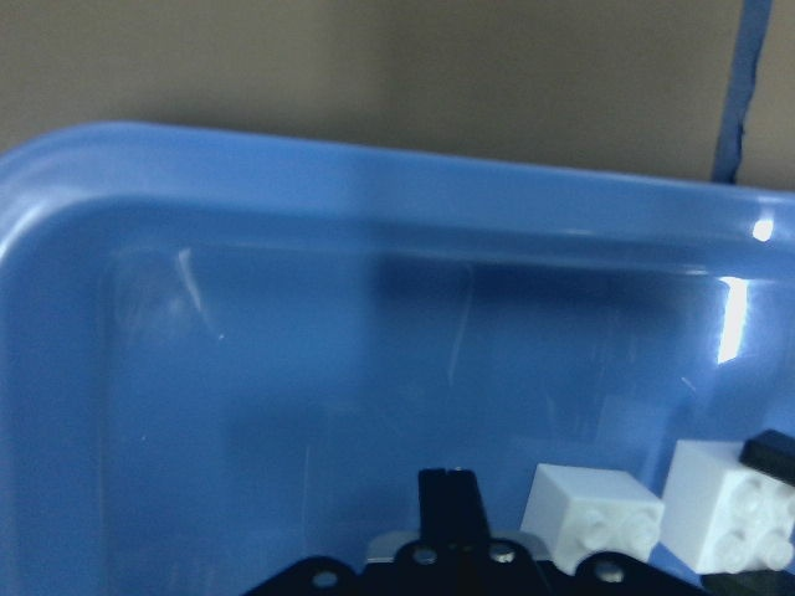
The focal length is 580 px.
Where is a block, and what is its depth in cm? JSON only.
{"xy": [584, 512], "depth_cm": 15.9}
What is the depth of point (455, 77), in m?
0.147
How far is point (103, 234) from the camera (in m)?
0.118
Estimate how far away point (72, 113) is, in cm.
12.8
